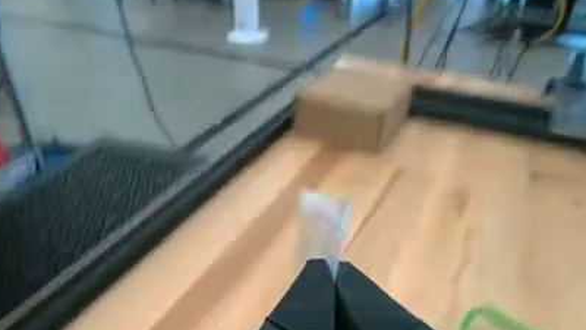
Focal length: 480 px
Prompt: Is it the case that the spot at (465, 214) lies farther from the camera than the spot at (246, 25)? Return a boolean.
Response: False

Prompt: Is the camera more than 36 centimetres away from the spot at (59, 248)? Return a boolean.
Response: True

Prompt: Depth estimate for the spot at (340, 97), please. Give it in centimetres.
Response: 53.3 centimetres

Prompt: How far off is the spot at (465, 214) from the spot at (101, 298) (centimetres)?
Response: 31.5 centimetres

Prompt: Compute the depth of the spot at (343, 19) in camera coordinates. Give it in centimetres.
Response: 392.1 centimetres

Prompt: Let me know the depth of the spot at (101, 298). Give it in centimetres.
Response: 33.7 centimetres

